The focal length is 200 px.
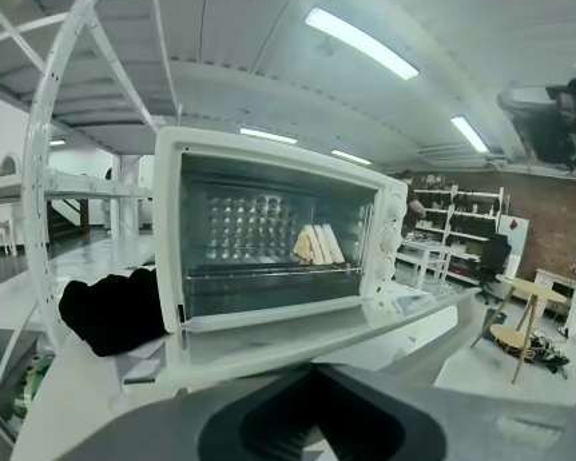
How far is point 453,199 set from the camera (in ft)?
11.013

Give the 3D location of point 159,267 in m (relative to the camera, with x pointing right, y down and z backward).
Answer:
(-0.154, 0.040, -0.220)

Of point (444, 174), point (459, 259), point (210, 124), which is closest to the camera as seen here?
point (459, 259)

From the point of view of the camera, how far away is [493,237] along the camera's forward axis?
7.943 ft

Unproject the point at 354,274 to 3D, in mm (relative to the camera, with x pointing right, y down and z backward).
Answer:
(134, 87, -381)

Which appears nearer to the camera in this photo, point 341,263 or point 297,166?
point 297,166

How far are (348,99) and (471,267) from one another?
375.0 centimetres

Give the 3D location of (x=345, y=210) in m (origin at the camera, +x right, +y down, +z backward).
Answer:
(0.120, -0.044, -0.415)

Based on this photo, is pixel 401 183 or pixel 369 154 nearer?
pixel 401 183

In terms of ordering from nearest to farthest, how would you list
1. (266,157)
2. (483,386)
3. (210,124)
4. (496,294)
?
(266,157), (483,386), (496,294), (210,124)

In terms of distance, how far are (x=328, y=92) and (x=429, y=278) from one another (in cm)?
380.7

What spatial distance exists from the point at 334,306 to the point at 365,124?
4.238m

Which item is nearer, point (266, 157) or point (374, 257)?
point (266, 157)

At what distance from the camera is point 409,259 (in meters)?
2.252

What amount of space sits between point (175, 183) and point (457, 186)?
15.854 feet

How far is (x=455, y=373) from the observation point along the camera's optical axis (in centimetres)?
91.7

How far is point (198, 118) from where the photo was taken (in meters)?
4.323

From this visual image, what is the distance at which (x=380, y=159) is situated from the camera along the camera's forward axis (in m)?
4.732

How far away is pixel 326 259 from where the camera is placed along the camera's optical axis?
1.214 feet

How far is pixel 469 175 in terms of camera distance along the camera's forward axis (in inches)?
132.09

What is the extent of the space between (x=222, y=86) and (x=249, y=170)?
3.709 m

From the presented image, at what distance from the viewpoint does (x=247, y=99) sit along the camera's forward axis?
3.433m

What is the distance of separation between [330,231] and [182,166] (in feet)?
0.947
